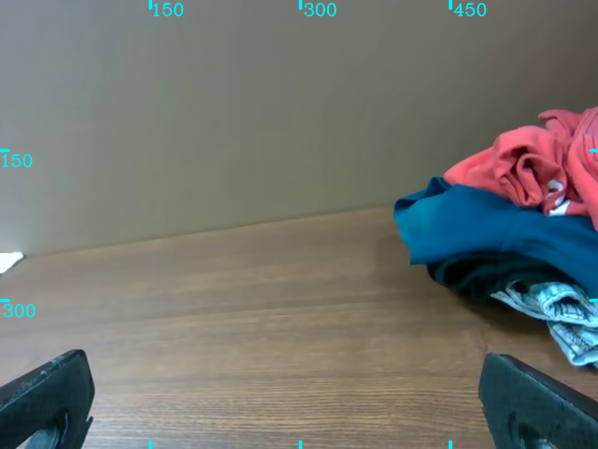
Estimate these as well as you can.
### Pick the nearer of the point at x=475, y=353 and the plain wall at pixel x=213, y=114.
The point at x=475, y=353

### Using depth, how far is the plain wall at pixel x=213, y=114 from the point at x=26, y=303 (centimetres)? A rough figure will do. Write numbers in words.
Forty centimetres

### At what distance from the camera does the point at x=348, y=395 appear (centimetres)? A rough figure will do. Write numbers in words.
Thirty-two centimetres

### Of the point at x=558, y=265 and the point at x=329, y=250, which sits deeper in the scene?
The point at x=329, y=250

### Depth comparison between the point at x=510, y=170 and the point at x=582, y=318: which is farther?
The point at x=510, y=170

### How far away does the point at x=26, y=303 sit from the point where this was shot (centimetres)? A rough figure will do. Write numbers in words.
Fifty-nine centimetres

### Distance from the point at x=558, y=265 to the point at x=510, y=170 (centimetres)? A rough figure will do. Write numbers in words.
Nine centimetres

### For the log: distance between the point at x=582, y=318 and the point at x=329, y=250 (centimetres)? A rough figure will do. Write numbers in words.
Thirty centimetres

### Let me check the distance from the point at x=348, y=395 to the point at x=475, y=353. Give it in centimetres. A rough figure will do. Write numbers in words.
Eleven centimetres

